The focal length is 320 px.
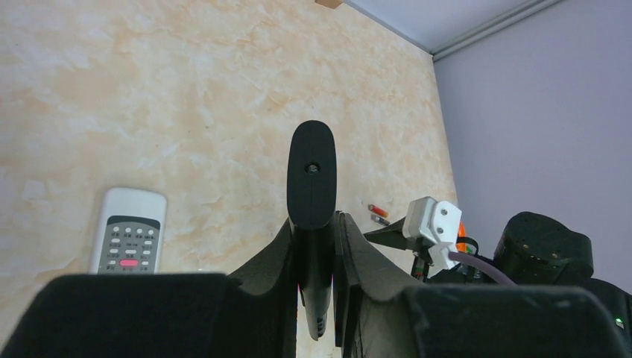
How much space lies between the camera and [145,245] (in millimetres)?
301

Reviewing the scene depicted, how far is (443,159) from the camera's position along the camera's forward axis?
802mm

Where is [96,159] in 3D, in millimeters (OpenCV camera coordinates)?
(-213, -19, 302)

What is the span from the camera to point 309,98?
1.690 ft

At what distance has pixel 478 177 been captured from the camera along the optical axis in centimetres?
83.3

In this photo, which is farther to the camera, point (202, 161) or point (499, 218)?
point (499, 218)

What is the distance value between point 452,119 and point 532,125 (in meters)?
0.197

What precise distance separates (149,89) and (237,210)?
6.55 inches

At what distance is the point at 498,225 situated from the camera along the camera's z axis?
2.597ft

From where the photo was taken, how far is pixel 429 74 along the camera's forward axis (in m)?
0.845

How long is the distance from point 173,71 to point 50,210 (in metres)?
0.189

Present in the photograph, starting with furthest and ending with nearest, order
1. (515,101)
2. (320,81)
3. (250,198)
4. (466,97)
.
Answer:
1. (466,97)
2. (515,101)
3. (320,81)
4. (250,198)

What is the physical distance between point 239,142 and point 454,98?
0.695m

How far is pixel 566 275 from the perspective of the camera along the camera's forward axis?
0.912 ft

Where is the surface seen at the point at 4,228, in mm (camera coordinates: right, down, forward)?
(-249, 39, 251)

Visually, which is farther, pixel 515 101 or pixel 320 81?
pixel 515 101

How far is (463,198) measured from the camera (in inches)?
33.78

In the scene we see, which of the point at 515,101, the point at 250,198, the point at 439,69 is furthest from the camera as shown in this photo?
the point at 439,69

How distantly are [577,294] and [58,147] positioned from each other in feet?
1.192

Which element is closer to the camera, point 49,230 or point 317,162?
point 317,162

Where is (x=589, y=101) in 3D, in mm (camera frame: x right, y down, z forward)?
(566, -165, 672)

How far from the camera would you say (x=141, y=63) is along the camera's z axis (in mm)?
347

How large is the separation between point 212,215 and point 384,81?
48.0 cm
